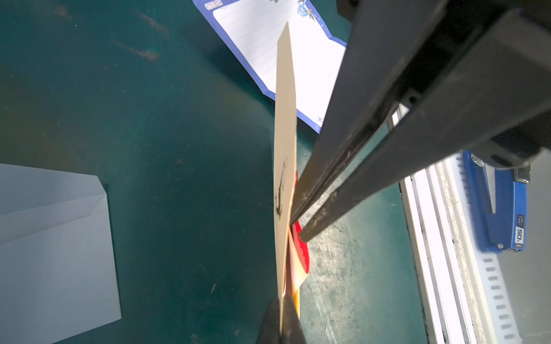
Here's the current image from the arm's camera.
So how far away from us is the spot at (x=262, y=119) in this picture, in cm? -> 26 cm
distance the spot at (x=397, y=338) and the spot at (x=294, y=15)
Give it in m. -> 0.41 m
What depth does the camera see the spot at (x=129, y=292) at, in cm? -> 18 cm
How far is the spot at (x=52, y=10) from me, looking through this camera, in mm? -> 246 mm
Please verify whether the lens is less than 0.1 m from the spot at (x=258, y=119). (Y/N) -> N
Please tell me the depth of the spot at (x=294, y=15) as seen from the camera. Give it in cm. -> 30 cm
